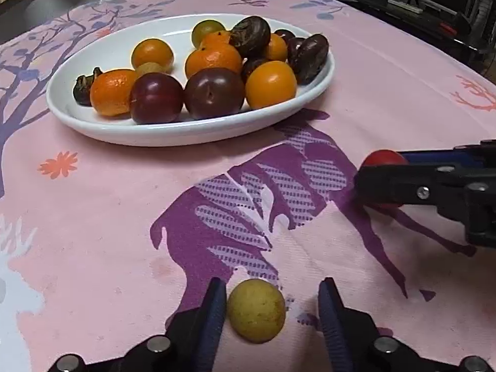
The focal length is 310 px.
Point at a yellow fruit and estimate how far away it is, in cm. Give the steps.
Location: (257, 310)
Opposite edges: (228, 297), (283, 325)
Size in the image = √((283 - 228)² + (325 - 297)²) = 62 px
Actual size ≈ 2.5 cm
Depth = focal length × actual size / size in the image = 310 × 2.5 / 62 = 12.5 cm
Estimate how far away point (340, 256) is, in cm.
15.6
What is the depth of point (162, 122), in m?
0.188
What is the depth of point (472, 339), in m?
0.124
